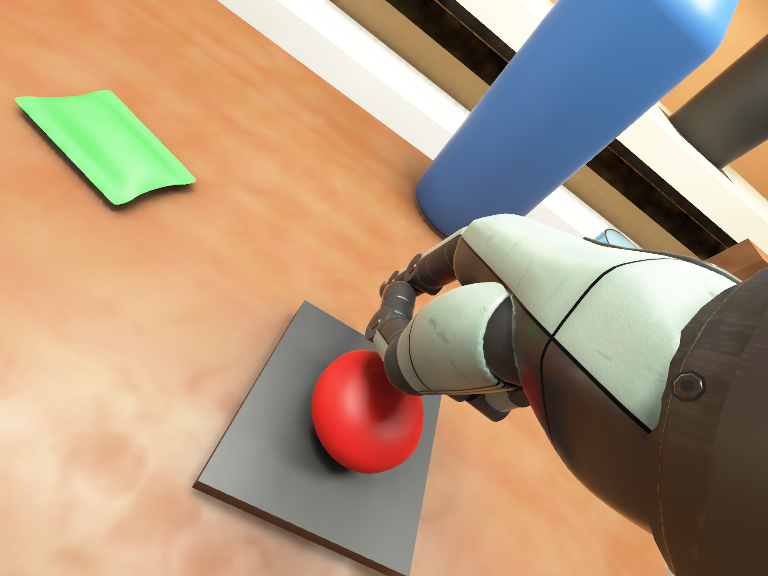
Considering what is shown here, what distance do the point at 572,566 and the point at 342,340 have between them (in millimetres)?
222

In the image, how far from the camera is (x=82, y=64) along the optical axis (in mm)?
267

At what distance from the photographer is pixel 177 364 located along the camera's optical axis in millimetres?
194

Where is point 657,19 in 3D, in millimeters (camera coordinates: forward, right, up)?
(227, 168, 165)

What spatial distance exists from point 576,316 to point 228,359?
0.192m

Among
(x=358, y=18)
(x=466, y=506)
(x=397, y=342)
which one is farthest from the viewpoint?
(x=358, y=18)

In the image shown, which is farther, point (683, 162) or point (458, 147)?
point (683, 162)

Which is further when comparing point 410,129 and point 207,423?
point 410,129

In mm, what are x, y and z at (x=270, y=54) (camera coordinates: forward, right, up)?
(404, -124, 256)

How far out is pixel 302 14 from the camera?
0.713 metres

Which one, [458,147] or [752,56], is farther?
[752,56]

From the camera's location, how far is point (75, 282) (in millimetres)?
191

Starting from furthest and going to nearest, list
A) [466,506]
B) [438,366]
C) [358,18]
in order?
[358,18] → [466,506] → [438,366]

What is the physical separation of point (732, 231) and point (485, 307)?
104.5cm

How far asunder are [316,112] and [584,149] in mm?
261

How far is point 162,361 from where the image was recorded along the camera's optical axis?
0.192 meters

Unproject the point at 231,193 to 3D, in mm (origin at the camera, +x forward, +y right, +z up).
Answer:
(274, -113, 70)

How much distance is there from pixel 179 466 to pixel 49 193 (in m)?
0.169

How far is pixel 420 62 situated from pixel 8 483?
0.961 m

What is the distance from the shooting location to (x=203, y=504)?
0.555 ft

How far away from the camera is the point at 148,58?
305 millimetres

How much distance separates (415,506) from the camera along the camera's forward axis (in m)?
0.198

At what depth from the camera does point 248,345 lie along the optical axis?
0.219 metres
